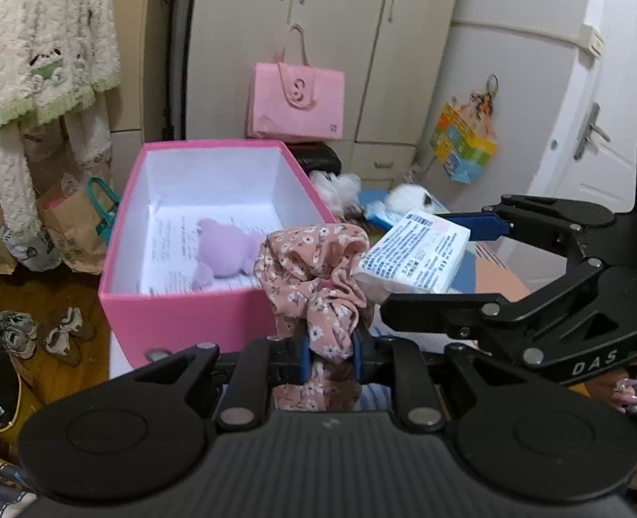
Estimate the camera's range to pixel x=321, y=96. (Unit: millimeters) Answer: 992 millimeters
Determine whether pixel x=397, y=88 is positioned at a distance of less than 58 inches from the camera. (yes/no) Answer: yes
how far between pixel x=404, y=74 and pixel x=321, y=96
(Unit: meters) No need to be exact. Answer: 0.43 meters
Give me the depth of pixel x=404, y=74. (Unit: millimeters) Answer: 1138 millimeters
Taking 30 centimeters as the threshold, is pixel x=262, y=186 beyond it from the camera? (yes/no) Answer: yes
